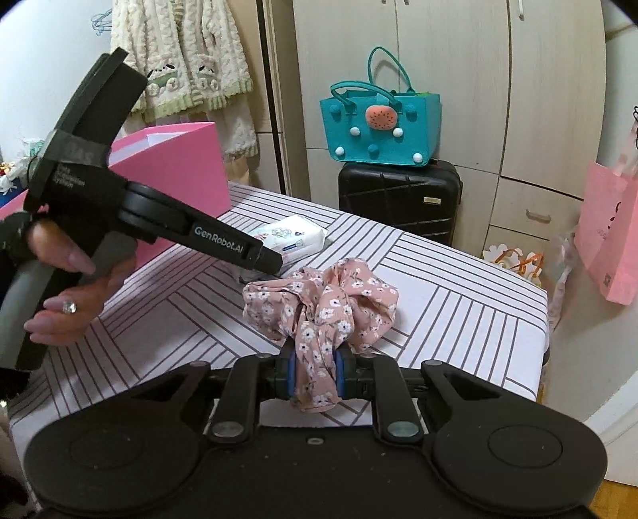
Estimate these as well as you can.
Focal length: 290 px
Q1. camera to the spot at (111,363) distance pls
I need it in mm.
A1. 178 mm

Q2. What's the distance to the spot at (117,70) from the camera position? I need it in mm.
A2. 94 mm

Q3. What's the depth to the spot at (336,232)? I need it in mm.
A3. 292 mm

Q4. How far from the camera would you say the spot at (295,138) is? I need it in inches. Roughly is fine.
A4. 44 in

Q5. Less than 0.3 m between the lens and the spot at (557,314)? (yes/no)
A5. No

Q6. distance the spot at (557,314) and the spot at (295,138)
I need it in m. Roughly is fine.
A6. 1.21 m

